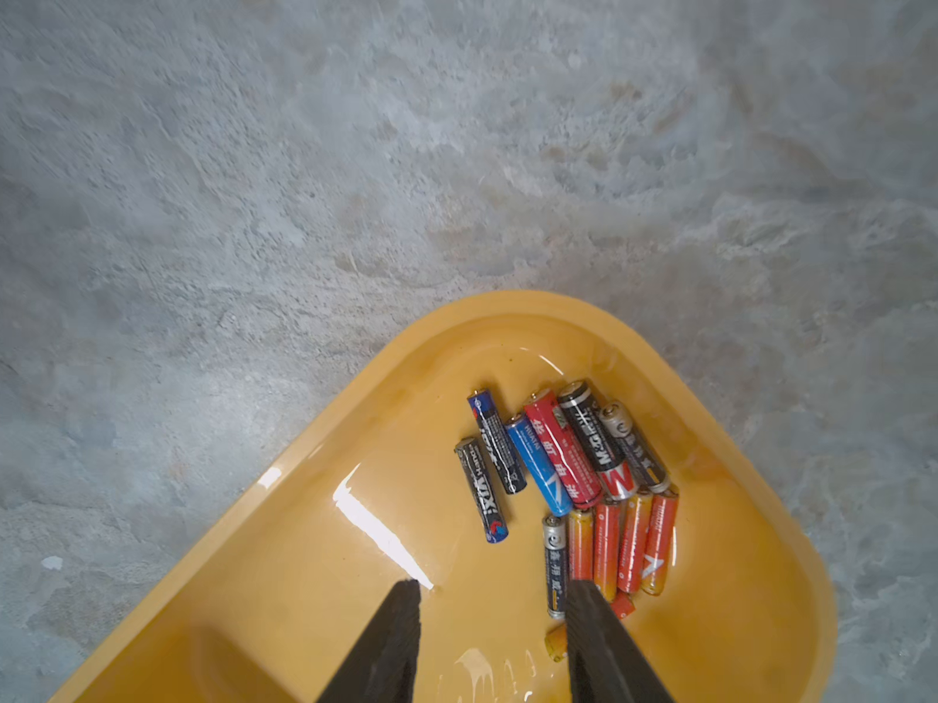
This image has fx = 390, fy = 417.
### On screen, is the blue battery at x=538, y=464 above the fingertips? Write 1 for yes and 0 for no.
1.

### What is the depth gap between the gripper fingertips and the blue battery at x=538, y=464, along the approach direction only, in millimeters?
The fingertips would come level with the blue battery at x=538, y=464 after a forward move of 67 millimeters.

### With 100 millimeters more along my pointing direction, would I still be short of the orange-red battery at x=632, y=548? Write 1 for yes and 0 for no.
0

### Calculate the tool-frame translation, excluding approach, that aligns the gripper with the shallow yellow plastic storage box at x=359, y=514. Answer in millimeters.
To line the gripper up with the shallow yellow plastic storage box at x=359, y=514 in its own frame, it should move 62 millimeters left and 46 millimeters down.

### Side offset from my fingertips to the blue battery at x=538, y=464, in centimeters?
The left/right gap between the gripper fingers and the blue battery at x=538, y=464 measures 1.8 centimeters right.

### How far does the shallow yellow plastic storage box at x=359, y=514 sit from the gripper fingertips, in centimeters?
Right now, the shallow yellow plastic storage box at x=359, y=514 is 10.4 centimeters from the gripper tips.

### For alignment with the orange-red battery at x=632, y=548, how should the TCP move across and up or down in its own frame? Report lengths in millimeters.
To line the gripper up with the orange-red battery at x=632, y=548 in its own frame, it should move 59 millimeters right and 51 millimeters down.

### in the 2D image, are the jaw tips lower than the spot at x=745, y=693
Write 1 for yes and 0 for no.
0.

